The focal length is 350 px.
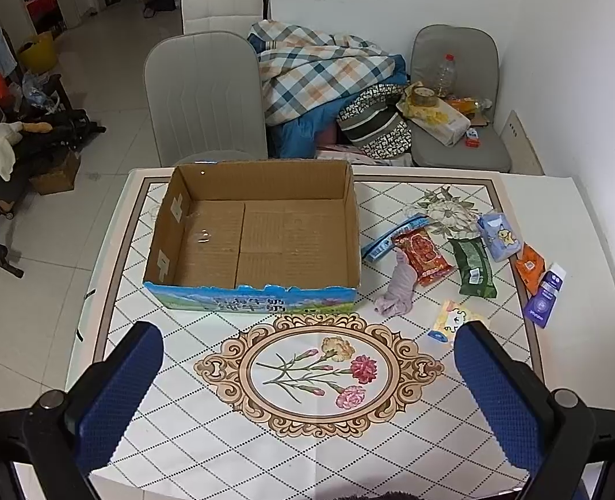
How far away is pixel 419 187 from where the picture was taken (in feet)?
2.374

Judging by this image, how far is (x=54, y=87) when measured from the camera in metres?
1.634

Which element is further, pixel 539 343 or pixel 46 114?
pixel 46 114

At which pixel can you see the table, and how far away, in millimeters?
(587, 243), 650 millimeters

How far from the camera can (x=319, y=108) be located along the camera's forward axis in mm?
1112

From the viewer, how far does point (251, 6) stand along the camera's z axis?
121.7cm

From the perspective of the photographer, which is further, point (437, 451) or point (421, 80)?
point (421, 80)

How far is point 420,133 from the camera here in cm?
122.1

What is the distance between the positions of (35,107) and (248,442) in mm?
2152

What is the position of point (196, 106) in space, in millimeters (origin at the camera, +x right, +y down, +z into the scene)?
(-356, -452, 1017)

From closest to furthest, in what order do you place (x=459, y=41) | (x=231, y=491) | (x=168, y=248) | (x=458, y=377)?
(x=231, y=491) → (x=458, y=377) → (x=168, y=248) → (x=459, y=41)

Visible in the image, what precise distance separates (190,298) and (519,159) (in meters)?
1.188

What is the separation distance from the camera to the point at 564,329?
0.551 metres

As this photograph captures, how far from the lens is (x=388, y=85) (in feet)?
3.779

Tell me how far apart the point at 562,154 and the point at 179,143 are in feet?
4.101

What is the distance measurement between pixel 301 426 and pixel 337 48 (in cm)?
114.8

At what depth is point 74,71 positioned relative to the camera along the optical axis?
241.7 cm

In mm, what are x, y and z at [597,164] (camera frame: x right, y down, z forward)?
(774, -206, 684)
